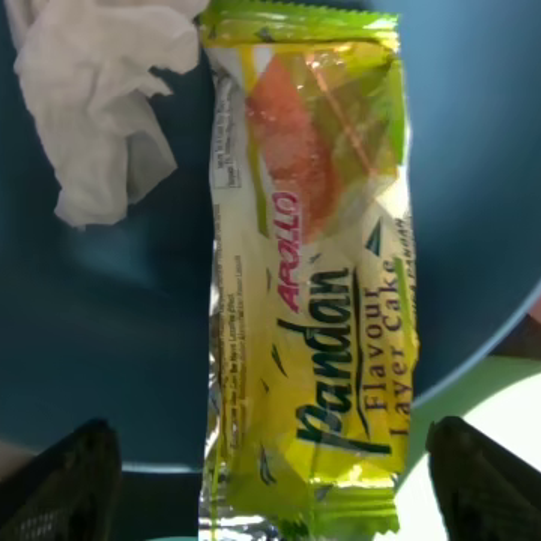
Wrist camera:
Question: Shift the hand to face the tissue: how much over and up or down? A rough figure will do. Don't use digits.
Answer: left: four centimetres and up: seven centimetres

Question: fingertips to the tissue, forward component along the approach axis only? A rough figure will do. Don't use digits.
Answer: four centimetres

